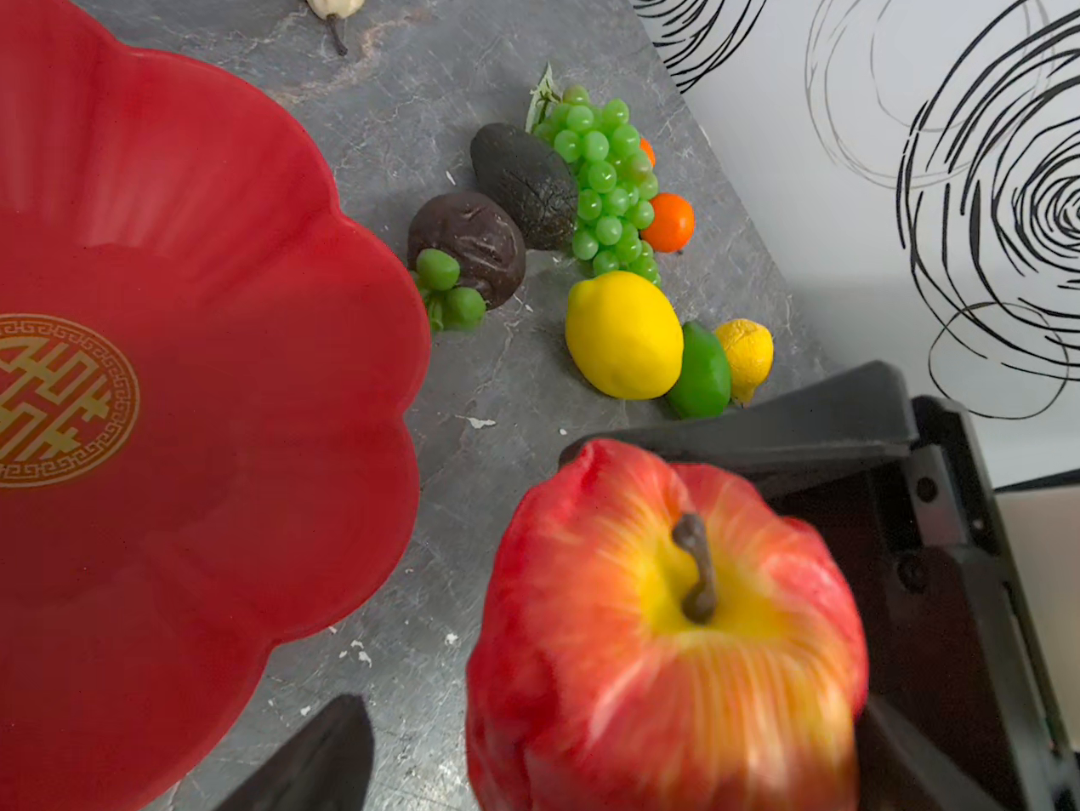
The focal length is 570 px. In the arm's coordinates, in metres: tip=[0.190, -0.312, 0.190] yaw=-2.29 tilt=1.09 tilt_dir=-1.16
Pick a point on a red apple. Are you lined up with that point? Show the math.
Red apple: pixel (662, 762)
Going straight down, the gripper lands at: (604, 723)
Offset right in the image ≈ -0.009 m, ignoring height (the point only appears right of the landing spot because of the viewpoint)
Offset up in the image ≈ -0.004 m
Image right, in the arm's axes = (cos(yaw), sin(yaw)) = (cos(-2.29), sin(-2.29)) = (-0.659, -0.752)
Image up, in the arm's axes = (-sin(yaw), cos(yaw)) = (0.752, -0.659)
Move = offset right × image right + offset up × image up = -0.009 × (-0.659, -0.752) + (-0.004) × (0.752, -0.659) = (0.003, 0.009) m
Goal = tip + move = (0.190, -0.312) + (0.003, 0.009) = (0.193, -0.303) m
Distance to move = √(0.003² + 0.009²) = 0.009 m
Lined up (within 0.02 m)? 0.009 < 0.02, so yes
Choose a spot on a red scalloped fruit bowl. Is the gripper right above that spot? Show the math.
Red scalloped fruit bowl: pixel (112, 339)
Going straight down, the gripper lands at: (604, 723)
Offset right in the image ≈ -0.095 m
Offset up in the image ≈ 0.123 m
Image right, in the arm's axes = (cos(yaw), sin(yaw)) = (cos(-2.29), sin(-2.29)) = (-0.659, -0.752)
Image up, in the arm's axes = (-sin(yaw), cos(yaw)) = (0.752, -0.659)
Move = offset right × image right + offset up × image up = -0.095 × (-0.659, -0.752) + 0.123 × (0.752, -0.659) = (0.155, -0.010) m
Goal = tip + move = (0.190, -0.312) + (0.155, -0.010) = (0.345, -0.322) m
Distance to move = √(0.155² + (-0.010)²) = 0.155 m
Lined up (within 0.02 m)? 0.155 ≥ 0.02, so no
